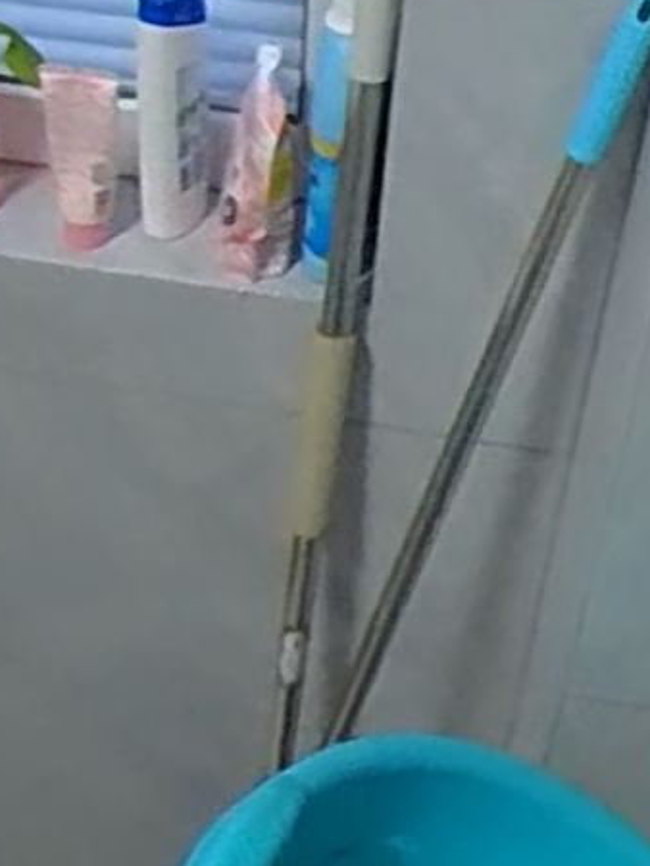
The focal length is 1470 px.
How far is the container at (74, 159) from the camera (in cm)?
111.4
